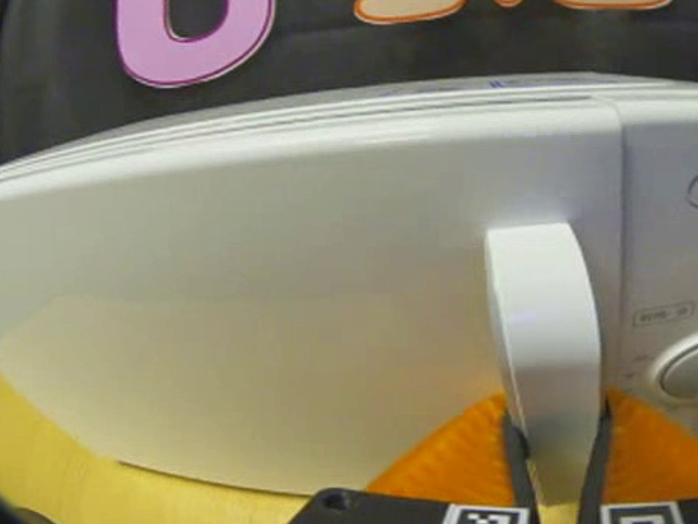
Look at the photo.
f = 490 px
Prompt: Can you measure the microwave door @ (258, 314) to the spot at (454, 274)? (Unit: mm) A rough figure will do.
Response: I'd say 63 millimetres.

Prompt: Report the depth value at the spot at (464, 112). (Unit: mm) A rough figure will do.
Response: About 105 millimetres from the camera.

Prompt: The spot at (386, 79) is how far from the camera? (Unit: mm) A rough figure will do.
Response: Depth: 517 millimetres.

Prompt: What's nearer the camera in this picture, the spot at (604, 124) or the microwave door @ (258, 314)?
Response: The spot at (604, 124) is closer to the camera.

